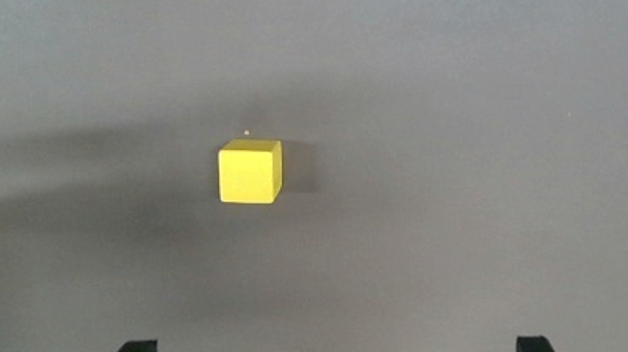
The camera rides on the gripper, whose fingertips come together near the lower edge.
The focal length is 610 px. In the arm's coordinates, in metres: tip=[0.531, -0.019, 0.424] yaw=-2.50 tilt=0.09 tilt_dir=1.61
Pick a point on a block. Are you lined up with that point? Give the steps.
Block: pixel (251, 171)
Where the gripper would land: (383, 109)
Offset right in the picture ≈ -0.117 m
Offset up in the picture ≈ -0.046 m
Picture right, in the arm's axes = (cos(yaw), sin(yaw)) = (cos(-2.50), sin(-2.50)) = (-0.801, -0.598)
Picture up, in the arm's axes = (-sin(yaw), cos(yaw)) = (0.598, -0.801)
Move = offset right × picture right + offset up × picture up = -0.117 × (-0.801, -0.598) + (-0.046) × (0.598, -0.801) = (0.066, 0.107) m
New position = tip + move = (0.531, -0.019) + (0.066, 0.107) = (0.597, 0.088) m
Distance to move = √(0.066² + 0.107²) = 0.126 m
Lined up (within 0.02 m)? 0.126 ≥ 0.02, so no
